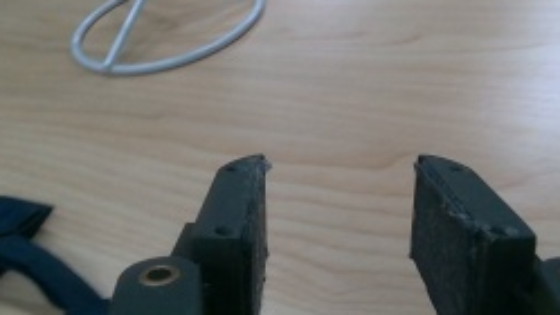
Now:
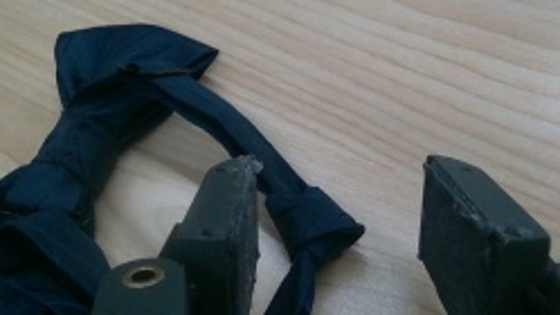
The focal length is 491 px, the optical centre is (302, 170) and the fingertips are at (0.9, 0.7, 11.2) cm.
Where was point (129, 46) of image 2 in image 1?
out of view
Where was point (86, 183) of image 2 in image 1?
out of view
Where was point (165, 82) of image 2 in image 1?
out of view
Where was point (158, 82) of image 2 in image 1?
out of view
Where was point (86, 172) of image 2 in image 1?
out of view
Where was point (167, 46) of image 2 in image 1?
[7, 211]
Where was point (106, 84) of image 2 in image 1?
out of view
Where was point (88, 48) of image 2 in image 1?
out of view
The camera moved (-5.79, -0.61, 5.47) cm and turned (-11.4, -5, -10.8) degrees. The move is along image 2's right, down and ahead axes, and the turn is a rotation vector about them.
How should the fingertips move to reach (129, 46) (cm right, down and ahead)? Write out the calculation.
In image 1: out of view, so can't triangulate
Estimated depth ~ 16.6 cm
Right of the camera = (x - centre x) * depth / focal length = (129 - 302) * 16.6 / 491 = -5.8 cm
Down from the camera = (y - centre y) * depth / focal length = (46 - 170) * 16.6 / 491 = -4.2 cm
Offset = (right, down, depth) - fingertips = (-5.8, -4.2, 16.6) - (0.9, 0.7, 11.2) = (-6.7, -4.9, 5.4) cm
Between the fingers? no
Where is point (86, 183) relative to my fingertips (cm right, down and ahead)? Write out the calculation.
In image 1: out of view, so can't triangulate
Estimated depth ~ 12.0 cm
Right of the camera = (x - centre x) * depth / focal length = (86 - 302) * 12.0 / 491 = -5.3 cm
Down from the camera = (y - centre y) * depth / focal length = (183 - 170) * 12.0 / 491 = 0.3 cm
Offset = (right, down, depth) - fingertips = (-5.3, 0.3, 12.0) - (0.9, 0.7, 11.2) = (-6.2, -0.4, 0.8) cm
Between the fingers? no
